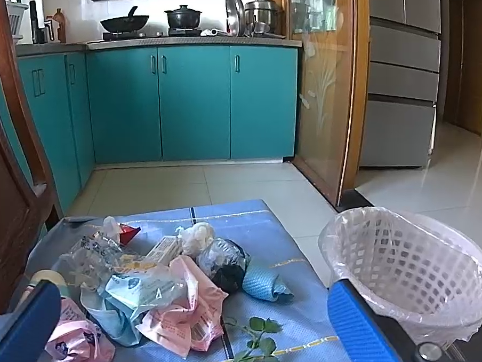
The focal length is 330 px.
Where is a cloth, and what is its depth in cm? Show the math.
Pixel: (263, 282)
Opposite edges: (258, 299), (275, 271)
Size in pixels = √((275 - 258)² + (299 - 271)²) = 33 px
Physical size ≈ 4.0 cm
Distance = focal length · physical size / size in pixels = 330 · 4.0 / 33 = 40.0 cm
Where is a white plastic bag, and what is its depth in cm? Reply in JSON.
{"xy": [420, 272], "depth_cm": 45.2}
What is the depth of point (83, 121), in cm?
175.9
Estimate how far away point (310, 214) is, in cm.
151.1
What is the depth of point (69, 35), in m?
2.130
